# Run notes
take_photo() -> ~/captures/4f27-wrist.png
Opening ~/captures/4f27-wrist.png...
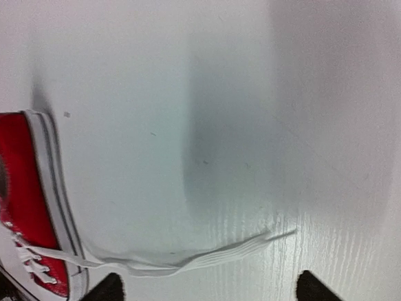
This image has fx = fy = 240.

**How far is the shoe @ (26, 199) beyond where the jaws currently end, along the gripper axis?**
80 mm

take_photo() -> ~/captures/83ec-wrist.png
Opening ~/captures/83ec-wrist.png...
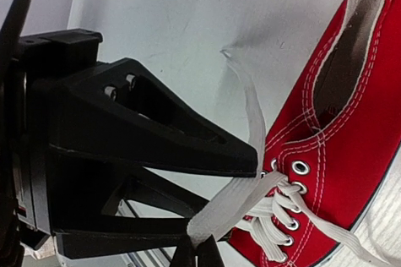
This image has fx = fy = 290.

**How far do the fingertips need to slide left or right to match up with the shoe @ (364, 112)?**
right by 76 mm

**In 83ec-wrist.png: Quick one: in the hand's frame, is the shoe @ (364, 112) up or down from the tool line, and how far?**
up by 27 mm

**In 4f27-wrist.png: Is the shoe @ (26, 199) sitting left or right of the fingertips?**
left

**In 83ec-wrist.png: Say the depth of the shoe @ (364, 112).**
121 mm

